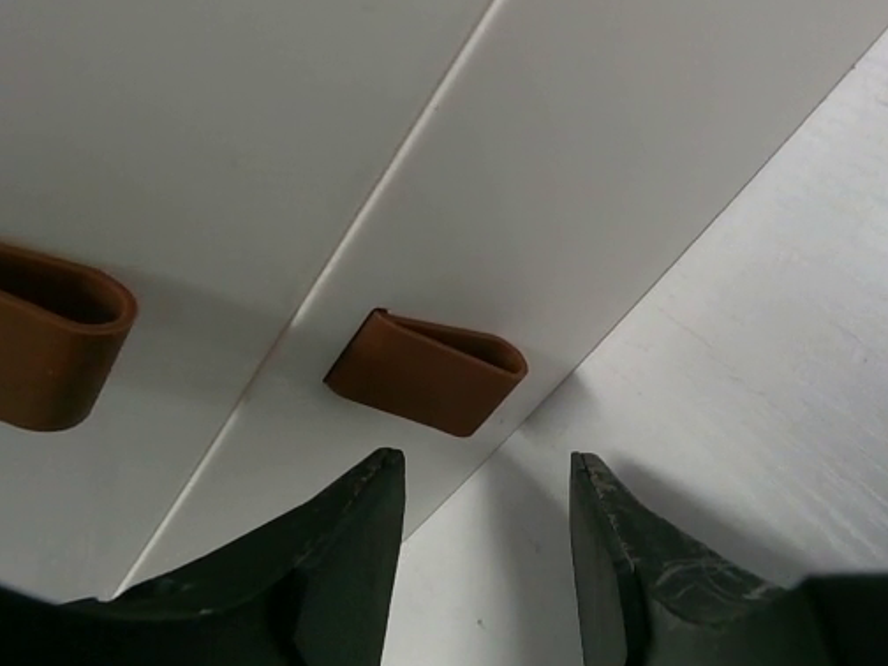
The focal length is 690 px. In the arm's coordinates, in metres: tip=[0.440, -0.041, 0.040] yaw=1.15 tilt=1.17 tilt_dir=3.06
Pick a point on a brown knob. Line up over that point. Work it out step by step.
Brown knob: at (46, 319)
Going straight down, the gripper lands at: (483, 465)
Gap right in the image ≈ 0.010 m, ignoring height (the point only appears left of the landing spot because of the viewpoint)
Gap up in the image ≈ 0.012 m
Image right, in the arm's axes = (cos(yaw), sin(yaw)) = (cos(1.15), sin(1.15)) = (0.408, 0.913)
Image up, in the arm's axes = (-sin(yaw), cos(yaw)) = (-0.913, 0.408)
Move = gap right × image right + gap up × image up = 0.010 × (0.408, 0.913) + 0.012 × (-0.913, 0.408) = (-0.007, 0.014) m
Goal = tip + move = (0.440, -0.041) + (-0.007, 0.014) = (0.433, -0.027) m
Distance to move = √((-0.007)² + 0.014²) = 0.016 m
Already lined up (within 0.02 m)? 0.016 < 0.02, so yes
